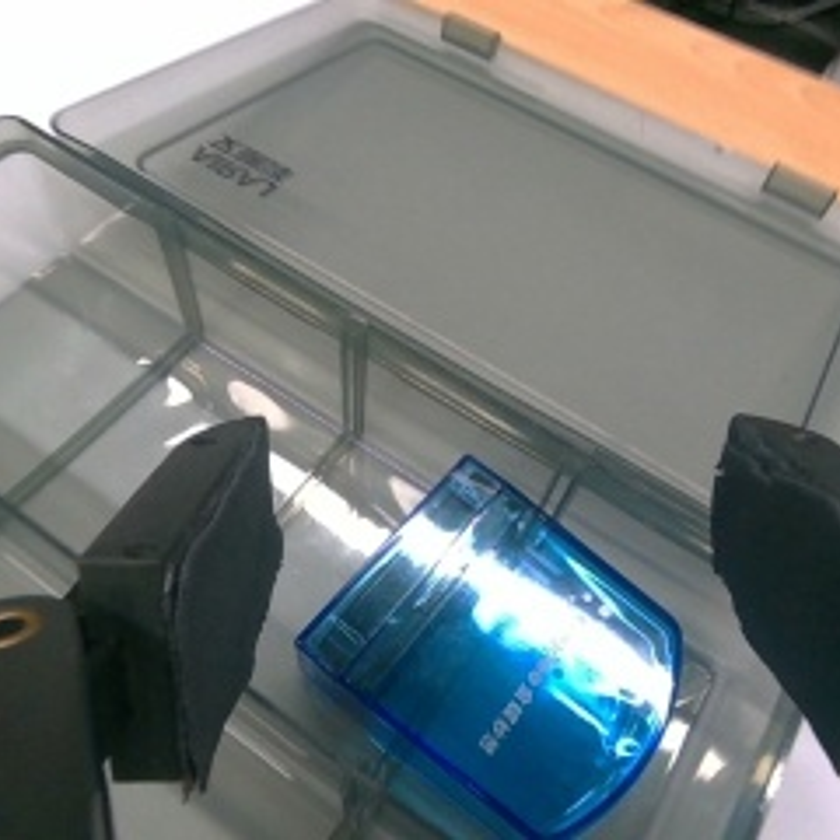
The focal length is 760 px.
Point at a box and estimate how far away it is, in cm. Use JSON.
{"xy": [348, 236], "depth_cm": 20.8}
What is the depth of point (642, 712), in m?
0.129
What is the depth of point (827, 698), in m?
0.077
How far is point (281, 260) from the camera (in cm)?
15.2
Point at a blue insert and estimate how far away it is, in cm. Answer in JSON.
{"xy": [488, 638], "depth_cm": 13.4}
